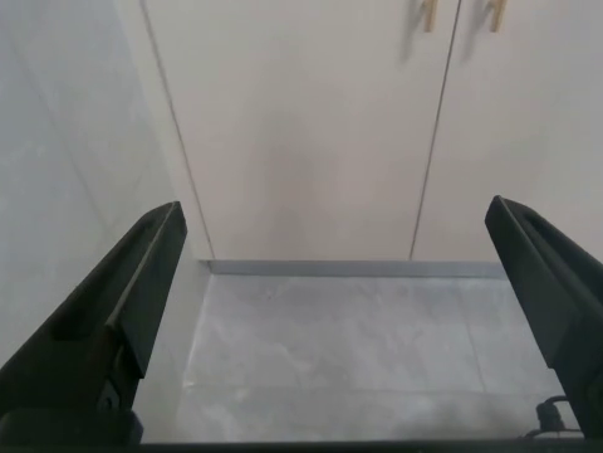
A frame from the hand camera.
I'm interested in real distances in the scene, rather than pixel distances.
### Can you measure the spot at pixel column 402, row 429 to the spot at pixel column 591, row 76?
~60.3 cm

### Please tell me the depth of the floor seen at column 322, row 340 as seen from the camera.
~80.9 cm

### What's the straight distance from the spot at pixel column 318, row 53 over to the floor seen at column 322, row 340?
~52.9 cm

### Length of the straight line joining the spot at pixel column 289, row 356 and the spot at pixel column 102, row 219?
~44.2 cm

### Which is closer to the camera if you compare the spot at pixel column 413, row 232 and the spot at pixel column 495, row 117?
the spot at pixel column 495, row 117

